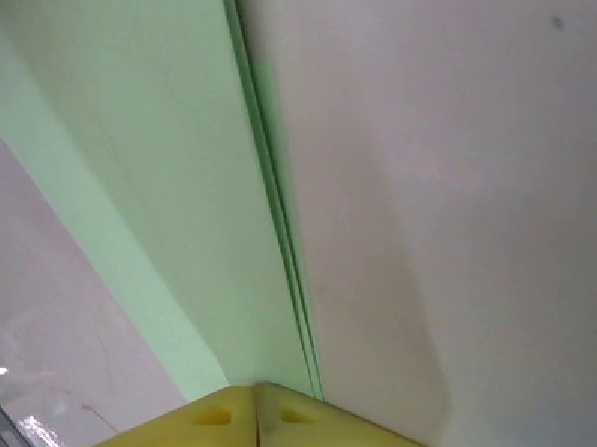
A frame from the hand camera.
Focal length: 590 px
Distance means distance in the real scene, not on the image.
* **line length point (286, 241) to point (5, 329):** 159 millimeters.
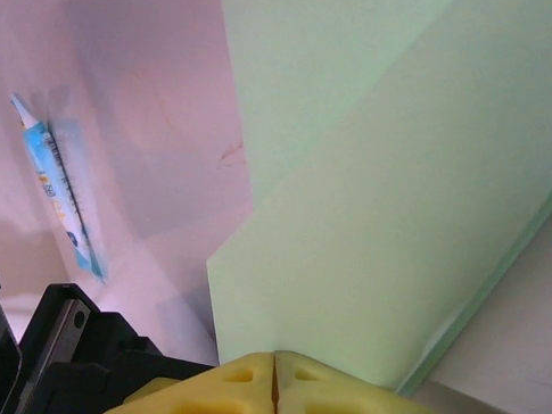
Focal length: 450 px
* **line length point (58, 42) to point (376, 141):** 239 millimeters.
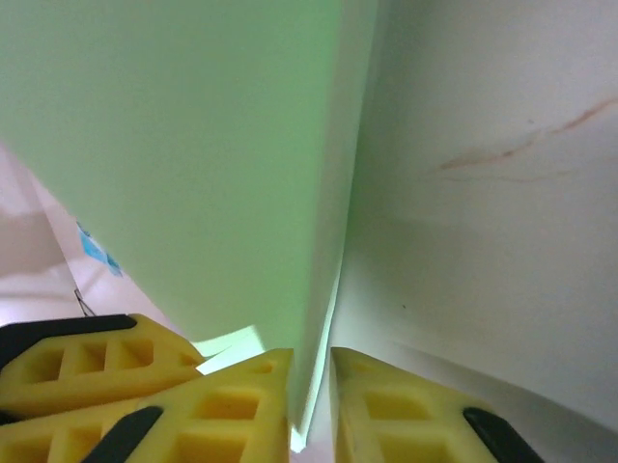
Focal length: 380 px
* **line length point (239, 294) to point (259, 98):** 73 millimeters.
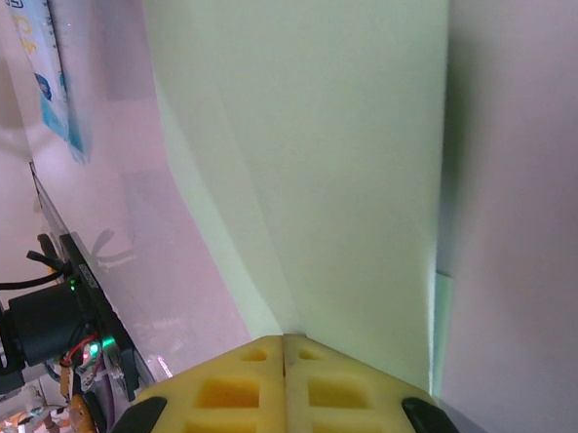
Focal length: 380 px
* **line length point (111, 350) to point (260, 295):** 276 millimeters.
